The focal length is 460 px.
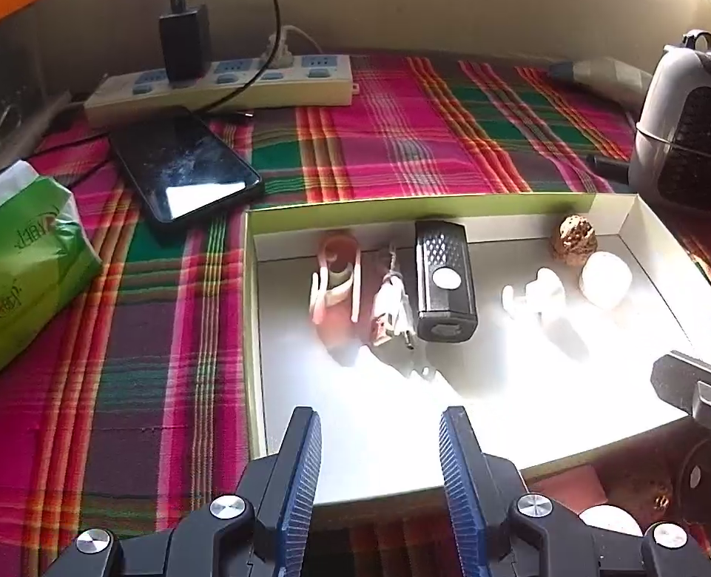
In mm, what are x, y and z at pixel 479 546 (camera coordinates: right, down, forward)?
(21, 46, 69)

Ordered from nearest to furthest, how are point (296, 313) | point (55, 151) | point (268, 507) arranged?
point (268, 507) → point (296, 313) → point (55, 151)

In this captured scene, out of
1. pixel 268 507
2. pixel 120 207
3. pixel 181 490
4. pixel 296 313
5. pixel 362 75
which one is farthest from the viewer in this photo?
pixel 362 75

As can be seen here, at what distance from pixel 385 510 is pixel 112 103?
1.308 ft

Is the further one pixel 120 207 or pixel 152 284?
pixel 120 207

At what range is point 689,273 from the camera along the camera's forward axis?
0.695ft

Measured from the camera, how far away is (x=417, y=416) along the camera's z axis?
7.31 inches

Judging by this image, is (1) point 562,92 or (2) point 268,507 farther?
(1) point 562,92

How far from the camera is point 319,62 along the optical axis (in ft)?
1.301

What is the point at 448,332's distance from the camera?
0.202 meters

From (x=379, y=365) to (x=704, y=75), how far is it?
291 mm

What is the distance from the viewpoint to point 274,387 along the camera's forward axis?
0.192 m

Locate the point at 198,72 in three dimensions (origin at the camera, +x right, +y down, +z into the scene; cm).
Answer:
(-14.6, -19.8, 36.9)

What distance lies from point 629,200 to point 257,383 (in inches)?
9.70

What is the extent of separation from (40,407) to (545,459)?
222mm

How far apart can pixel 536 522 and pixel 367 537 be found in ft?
0.330

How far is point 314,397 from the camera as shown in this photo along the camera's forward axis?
0.190 metres

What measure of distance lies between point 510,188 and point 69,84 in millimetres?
521

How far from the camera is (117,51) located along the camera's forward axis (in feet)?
1.426

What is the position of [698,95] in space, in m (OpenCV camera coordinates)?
(0.234, -0.137, 0.229)

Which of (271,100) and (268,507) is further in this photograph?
(271,100)

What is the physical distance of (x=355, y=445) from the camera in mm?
176

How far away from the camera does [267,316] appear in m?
0.218
